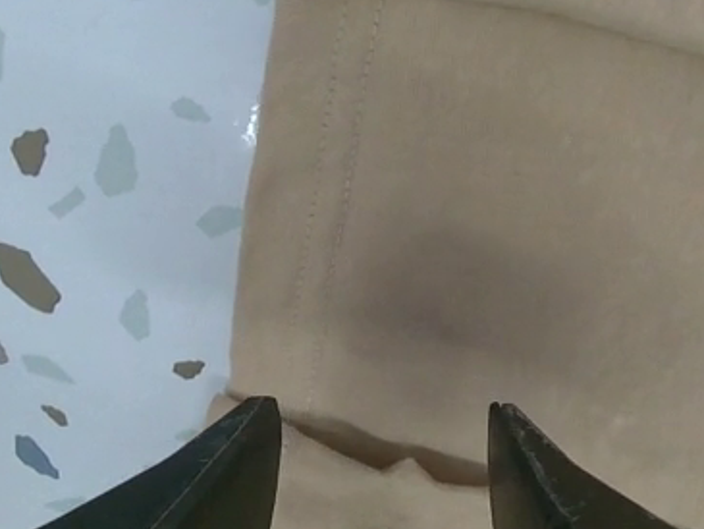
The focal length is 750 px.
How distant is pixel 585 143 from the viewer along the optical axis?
0.15 metres

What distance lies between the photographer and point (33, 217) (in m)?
0.19

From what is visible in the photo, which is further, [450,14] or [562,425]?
[562,425]

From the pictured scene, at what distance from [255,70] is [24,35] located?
0.174 feet

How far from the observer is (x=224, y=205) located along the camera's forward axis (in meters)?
0.17

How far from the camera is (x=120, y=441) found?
207 mm

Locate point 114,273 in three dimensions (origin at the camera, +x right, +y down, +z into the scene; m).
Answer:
(-0.057, 0.002, 0.188)

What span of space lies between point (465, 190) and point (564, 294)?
31mm

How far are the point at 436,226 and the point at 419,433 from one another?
0.174ft

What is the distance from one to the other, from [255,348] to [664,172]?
0.10m

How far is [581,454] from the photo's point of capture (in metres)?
0.17

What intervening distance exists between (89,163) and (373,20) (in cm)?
7.4

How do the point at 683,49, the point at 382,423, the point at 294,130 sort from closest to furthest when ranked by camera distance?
the point at 683,49 < the point at 294,130 < the point at 382,423

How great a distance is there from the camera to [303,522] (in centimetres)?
19.5

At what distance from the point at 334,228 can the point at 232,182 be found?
0.03 m

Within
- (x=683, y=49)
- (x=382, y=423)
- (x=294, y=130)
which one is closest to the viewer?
(x=683, y=49)

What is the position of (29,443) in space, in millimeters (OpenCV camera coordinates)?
(-89, 50, 216)

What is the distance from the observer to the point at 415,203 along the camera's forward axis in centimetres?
16.1

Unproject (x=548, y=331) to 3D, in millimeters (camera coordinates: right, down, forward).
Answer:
(44, 15, 163)

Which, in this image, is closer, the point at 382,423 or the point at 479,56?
the point at 479,56

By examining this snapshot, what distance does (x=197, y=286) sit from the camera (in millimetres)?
183

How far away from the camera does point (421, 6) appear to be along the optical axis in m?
0.15

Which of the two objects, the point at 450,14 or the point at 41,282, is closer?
the point at 450,14
